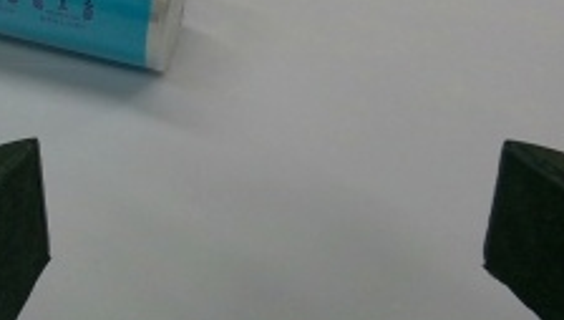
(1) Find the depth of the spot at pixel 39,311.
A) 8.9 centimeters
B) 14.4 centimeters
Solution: B)
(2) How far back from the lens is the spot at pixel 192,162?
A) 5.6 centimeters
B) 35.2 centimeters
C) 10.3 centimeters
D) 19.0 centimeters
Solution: D)
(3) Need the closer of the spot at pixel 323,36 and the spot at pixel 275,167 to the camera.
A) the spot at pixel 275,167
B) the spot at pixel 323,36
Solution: A)
